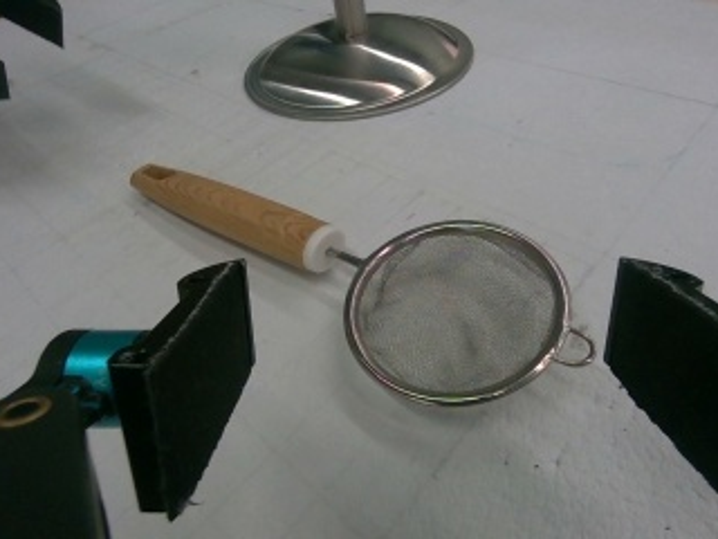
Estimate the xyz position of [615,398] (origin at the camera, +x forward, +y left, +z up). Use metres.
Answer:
(0.136, -0.074, -0.037)

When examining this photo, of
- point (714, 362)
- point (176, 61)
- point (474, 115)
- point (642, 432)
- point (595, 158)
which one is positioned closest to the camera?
point (714, 362)

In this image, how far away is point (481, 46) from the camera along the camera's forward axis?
307 millimetres

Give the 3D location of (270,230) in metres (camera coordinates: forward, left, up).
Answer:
(0.182, 0.032, 0.014)

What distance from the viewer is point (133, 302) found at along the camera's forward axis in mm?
192

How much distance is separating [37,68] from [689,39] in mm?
461

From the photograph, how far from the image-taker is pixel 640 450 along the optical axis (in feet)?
0.41

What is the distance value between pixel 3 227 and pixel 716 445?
287mm

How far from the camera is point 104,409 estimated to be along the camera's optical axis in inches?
2.73

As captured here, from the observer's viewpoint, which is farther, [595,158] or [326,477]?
[595,158]

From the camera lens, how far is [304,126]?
26.8cm

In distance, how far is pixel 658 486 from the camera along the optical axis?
11.9cm

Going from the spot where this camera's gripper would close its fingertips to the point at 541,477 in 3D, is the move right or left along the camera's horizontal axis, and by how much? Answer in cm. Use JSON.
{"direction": "right", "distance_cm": 3.4}

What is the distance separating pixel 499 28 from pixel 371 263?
0.24 metres

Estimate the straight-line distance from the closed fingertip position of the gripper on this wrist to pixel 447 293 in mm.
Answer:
63

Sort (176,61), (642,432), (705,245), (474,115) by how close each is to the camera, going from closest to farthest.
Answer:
(642,432)
(705,245)
(474,115)
(176,61)

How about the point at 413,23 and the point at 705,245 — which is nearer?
the point at 705,245

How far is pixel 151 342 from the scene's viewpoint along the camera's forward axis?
0.07 m

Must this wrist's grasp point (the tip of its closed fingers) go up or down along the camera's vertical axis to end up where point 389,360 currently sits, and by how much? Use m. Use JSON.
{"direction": "down", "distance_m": 0.023}

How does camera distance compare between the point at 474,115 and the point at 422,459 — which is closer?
the point at 422,459

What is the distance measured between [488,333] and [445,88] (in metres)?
0.17

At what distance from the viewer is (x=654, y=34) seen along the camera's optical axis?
28.8 centimetres

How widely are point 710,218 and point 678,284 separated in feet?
0.42

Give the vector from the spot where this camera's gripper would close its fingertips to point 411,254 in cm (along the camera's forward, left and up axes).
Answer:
(7.5, -0.7, 1.2)

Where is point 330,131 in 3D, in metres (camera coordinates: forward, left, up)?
(0.260, 0.015, 0.073)

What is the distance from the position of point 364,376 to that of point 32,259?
0.541 ft

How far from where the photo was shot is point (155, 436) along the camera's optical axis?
66mm
